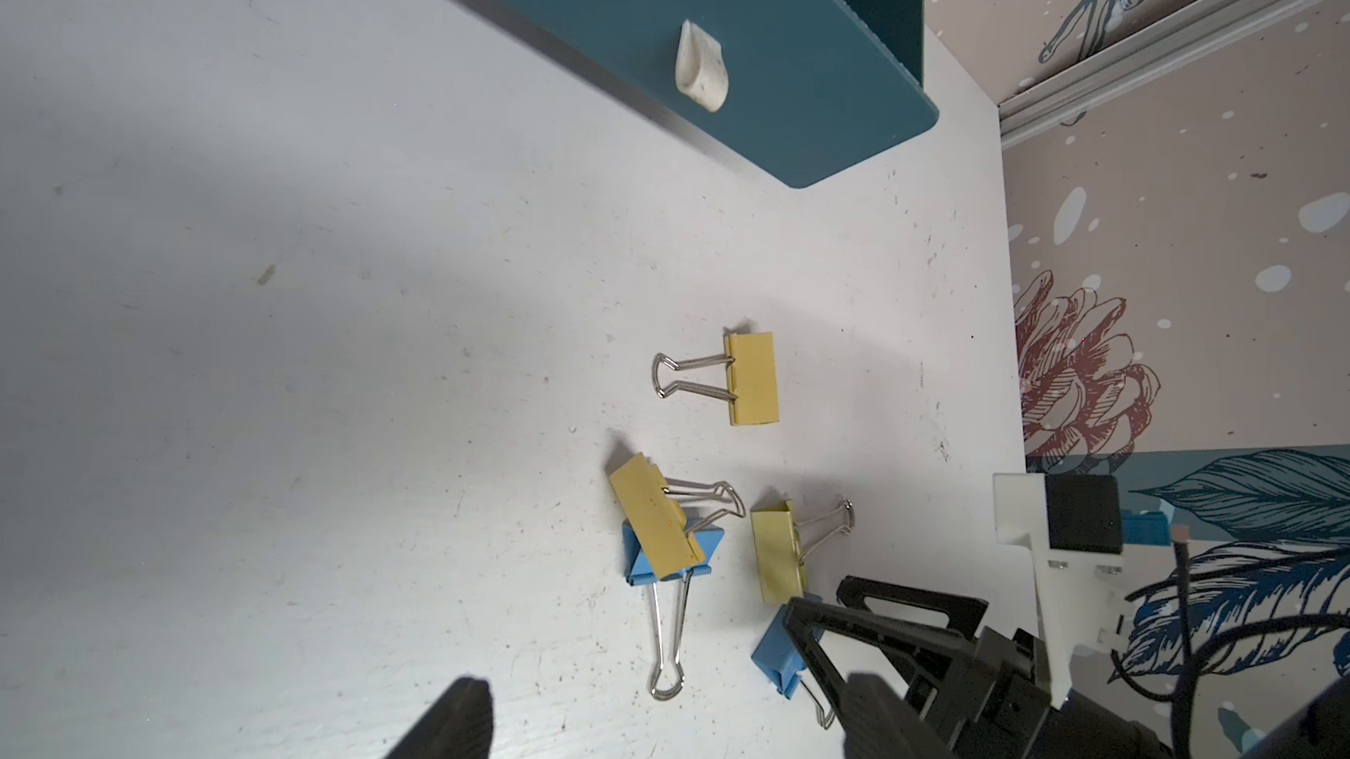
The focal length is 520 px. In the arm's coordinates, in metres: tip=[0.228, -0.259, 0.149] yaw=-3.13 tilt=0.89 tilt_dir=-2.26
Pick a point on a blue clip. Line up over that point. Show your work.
Blue clip: at (640, 570)
Going straight down, the gripper lands at: (445, 590)
Offset right in the image ≈ 0.085 m
Offset up in the image ≈ 0.001 m
Image right, in the arm's axes = (cos(yaw), sin(yaw)) = (cos(-3.13), sin(-3.13)) = (-1.000, -0.012)
Image up, in the arm's axes = (-sin(yaw), cos(yaw)) = (0.012, -1.000)
Move = offset right × image right + offset up × image up = 0.085 × (-1.000, -0.012) + 0.001 × (0.012, -1.000) = (-0.085, -0.002) m
New position = tip + move = (0.228, -0.259) + (-0.085, -0.002) = (0.143, -0.261) m
Length of the move = √((-0.085)² + (-0.002)²) = 0.085 m
Lined up to begin with (within 0.02 m)? 0.085 ≥ 0.02, so no
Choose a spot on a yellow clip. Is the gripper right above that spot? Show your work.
Yellow clip: at (748, 359)
Going straight down, the gripper lands at: (445, 590)
Offset right in the image ≈ 0.160 m
Offset up in the image ≈ 0.108 m
Image right, in the arm's axes = (cos(yaw), sin(yaw)) = (cos(-3.13), sin(-3.13)) = (-1.000, -0.012)
Image up, in the arm's axes = (-sin(yaw), cos(yaw)) = (0.012, -1.000)
Move = offset right × image right + offset up × image up = 0.160 × (-1.000, -0.012) + 0.108 × (0.012, -1.000) = (-0.159, -0.110) m
New position = tip + move = (0.228, -0.259) + (-0.159, -0.110) = (0.069, -0.369) m
Length of the move = √((-0.159)² + (-0.110)²) = 0.193 m
Lined up (within 0.02 m)? 0.193 ≥ 0.02, so no
